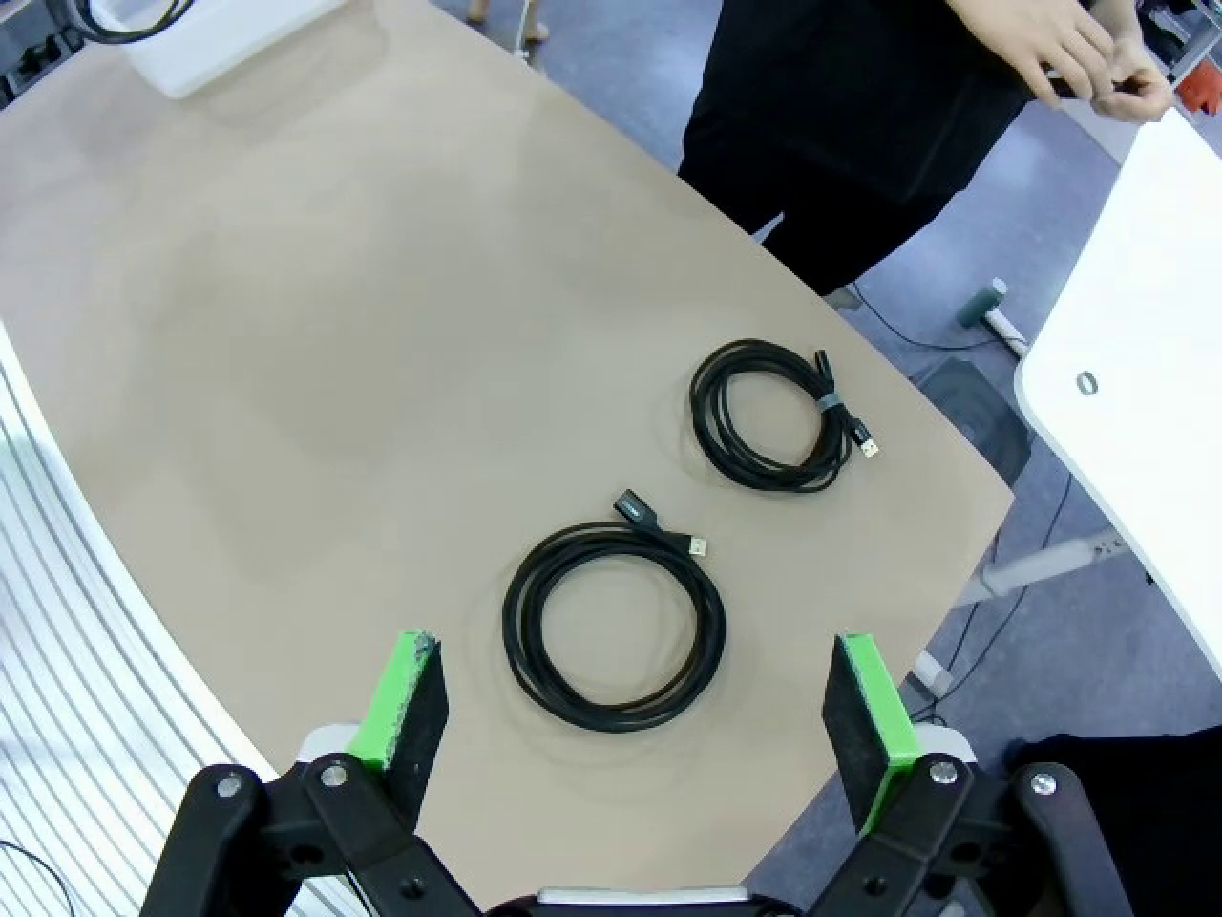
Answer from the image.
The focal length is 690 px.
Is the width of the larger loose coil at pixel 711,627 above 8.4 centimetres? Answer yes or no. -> yes
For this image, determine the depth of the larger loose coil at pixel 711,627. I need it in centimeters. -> roughly 47.8 centimetres
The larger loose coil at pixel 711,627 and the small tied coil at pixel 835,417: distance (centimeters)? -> roughly 20.6 centimetres
